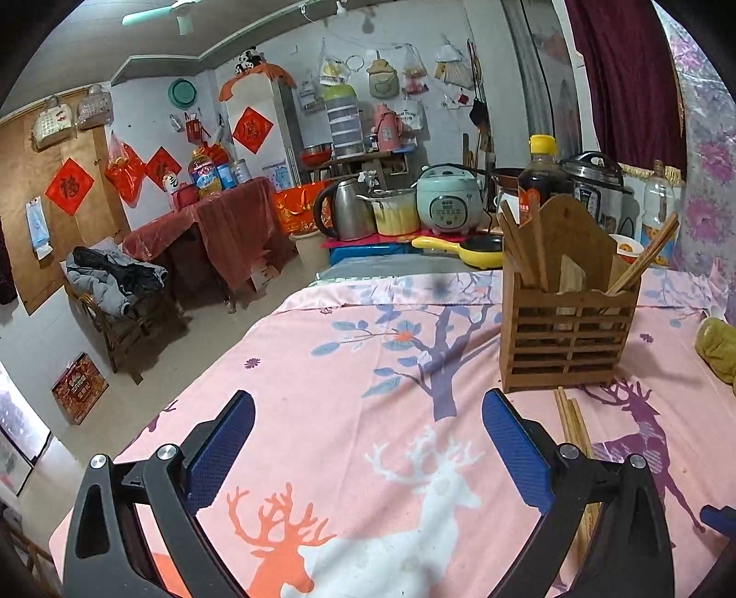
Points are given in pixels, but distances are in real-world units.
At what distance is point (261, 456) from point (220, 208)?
1.593m

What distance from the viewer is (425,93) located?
1.729 meters

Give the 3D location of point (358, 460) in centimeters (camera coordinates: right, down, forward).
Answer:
(-1.0, 13.1, 22.8)

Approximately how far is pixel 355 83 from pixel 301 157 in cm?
84.3

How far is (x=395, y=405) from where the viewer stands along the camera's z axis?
0.282m

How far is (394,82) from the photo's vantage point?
1698mm

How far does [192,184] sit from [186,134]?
1390 mm

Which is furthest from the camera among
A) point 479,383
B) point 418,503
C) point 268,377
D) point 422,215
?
point 422,215

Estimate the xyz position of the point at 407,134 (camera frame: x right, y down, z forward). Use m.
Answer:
(0.299, -1.403, 1.881)

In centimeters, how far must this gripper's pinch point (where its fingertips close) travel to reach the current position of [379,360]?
22.6

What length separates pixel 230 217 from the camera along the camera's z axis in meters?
1.516

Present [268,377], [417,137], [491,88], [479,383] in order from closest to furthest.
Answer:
[479,383] → [268,377] → [491,88] → [417,137]

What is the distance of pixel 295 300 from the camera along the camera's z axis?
0.567 m

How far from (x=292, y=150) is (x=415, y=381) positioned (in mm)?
2368

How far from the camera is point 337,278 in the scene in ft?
2.307

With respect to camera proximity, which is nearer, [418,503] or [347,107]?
[418,503]

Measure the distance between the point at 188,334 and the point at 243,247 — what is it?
704 mm

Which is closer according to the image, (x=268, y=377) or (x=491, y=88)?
(x=268, y=377)

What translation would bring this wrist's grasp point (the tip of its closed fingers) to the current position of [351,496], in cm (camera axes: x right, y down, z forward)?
(-1.5, 11.4, 6.5)

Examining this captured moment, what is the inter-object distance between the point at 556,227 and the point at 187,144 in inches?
118.46

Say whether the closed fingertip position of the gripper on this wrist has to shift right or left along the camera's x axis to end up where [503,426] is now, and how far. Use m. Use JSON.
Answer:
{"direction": "right", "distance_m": 0.050}

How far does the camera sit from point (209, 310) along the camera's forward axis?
1.870m

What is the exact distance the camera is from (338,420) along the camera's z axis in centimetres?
27.5

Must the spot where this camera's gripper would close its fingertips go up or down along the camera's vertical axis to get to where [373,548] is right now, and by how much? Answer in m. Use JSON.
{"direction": "down", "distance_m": 0.134}

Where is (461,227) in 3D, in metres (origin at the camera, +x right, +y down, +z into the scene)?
(0.287, -0.268, 0.823)

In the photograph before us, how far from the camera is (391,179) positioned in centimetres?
195.6

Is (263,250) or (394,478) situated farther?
(263,250)
